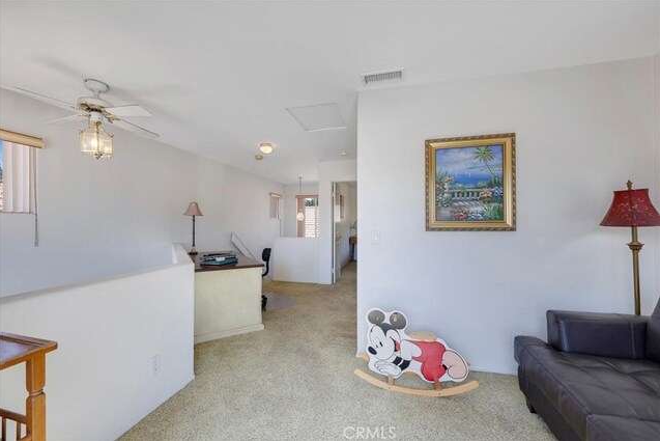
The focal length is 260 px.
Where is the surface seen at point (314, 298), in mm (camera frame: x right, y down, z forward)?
(-264, 1305, 4445)

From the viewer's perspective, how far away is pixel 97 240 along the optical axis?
312 centimetres

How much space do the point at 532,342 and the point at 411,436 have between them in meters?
0.98

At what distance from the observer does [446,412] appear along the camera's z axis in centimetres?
176

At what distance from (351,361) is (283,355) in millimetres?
659

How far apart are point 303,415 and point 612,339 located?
1.97 m

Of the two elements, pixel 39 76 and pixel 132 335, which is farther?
pixel 39 76

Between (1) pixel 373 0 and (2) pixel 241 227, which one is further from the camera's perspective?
(2) pixel 241 227

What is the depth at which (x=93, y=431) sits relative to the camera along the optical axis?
1436mm

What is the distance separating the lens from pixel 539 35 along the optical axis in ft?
5.70

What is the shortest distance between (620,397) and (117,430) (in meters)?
2.61

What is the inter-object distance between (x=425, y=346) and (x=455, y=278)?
2.05ft

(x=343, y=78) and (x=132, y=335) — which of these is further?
(x=343, y=78)

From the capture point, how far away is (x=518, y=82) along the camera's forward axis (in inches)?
85.4

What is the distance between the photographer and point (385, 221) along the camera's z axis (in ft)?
7.94

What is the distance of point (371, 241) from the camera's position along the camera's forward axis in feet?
8.04

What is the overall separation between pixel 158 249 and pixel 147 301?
8.33ft

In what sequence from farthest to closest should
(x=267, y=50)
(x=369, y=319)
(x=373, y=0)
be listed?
(x=369, y=319)
(x=267, y=50)
(x=373, y=0)

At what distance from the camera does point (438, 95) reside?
2315 mm

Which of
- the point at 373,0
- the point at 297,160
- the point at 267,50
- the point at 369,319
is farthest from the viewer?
the point at 297,160

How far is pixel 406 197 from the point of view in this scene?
2375 mm

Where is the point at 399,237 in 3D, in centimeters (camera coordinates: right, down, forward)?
(62, 15, 239)

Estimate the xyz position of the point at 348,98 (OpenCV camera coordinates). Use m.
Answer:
(0.18, -1.20, 2.59)
